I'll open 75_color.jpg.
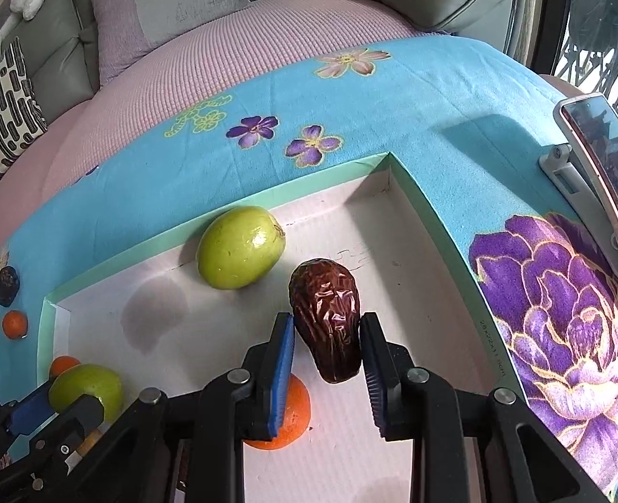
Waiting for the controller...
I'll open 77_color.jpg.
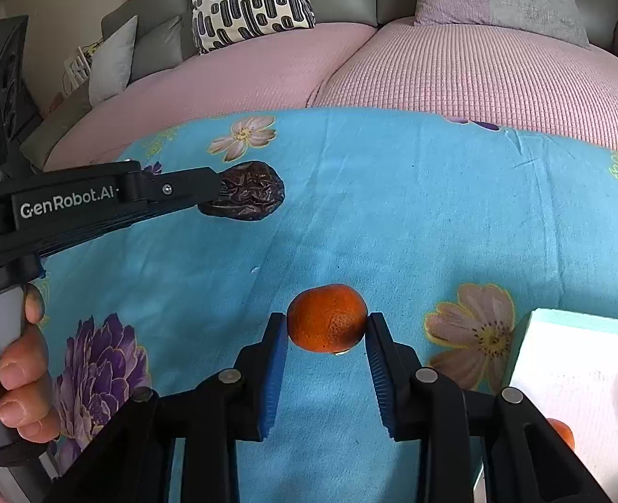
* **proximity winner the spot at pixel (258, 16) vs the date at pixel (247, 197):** the date at pixel (247, 197)
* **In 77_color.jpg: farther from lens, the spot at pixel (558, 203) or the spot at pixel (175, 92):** the spot at pixel (175, 92)
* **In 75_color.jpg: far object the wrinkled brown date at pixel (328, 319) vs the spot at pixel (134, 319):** the spot at pixel (134, 319)
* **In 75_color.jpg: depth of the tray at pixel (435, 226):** 13.0 cm
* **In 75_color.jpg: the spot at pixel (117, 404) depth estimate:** 13.3 cm
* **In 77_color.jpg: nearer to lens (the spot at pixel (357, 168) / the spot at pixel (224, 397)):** the spot at pixel (224, 397)
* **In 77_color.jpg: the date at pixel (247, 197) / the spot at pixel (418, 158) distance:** 14.6 cm
